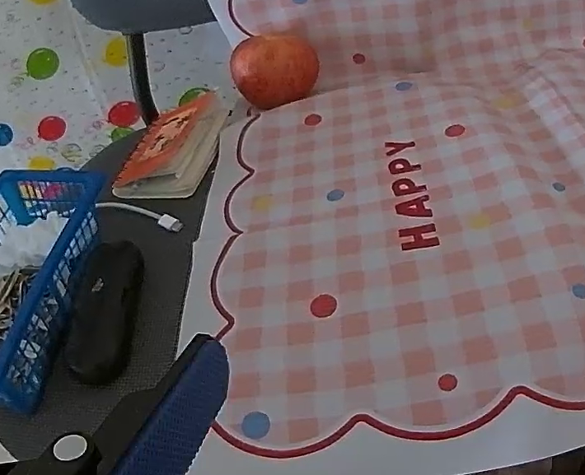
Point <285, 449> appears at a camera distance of 237 millimetres.
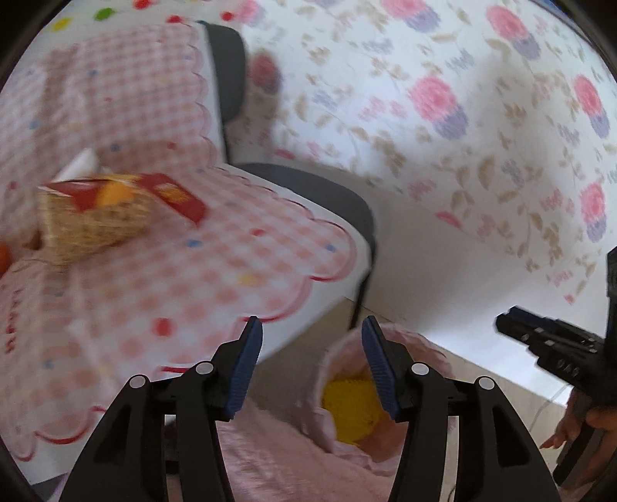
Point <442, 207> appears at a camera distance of 509 millimetres.
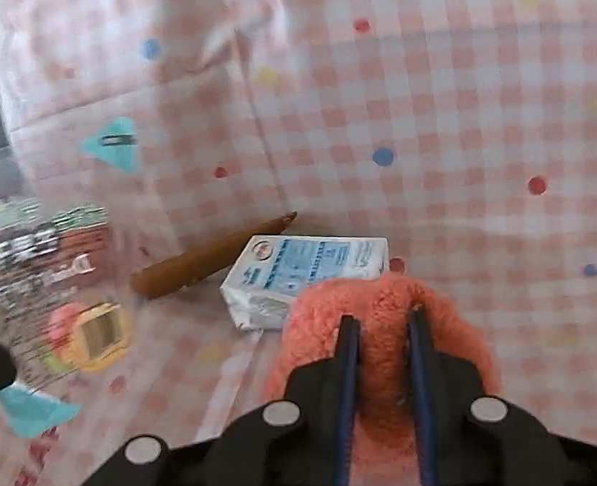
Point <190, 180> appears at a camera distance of 348 millimetres.
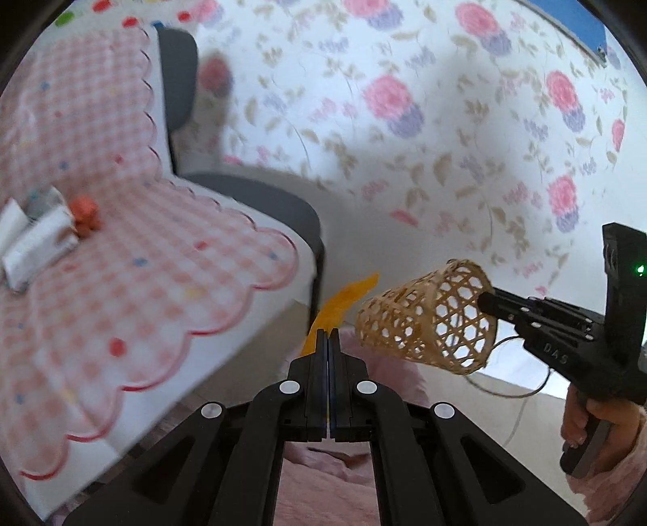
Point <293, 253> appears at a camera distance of 286 millimetres.
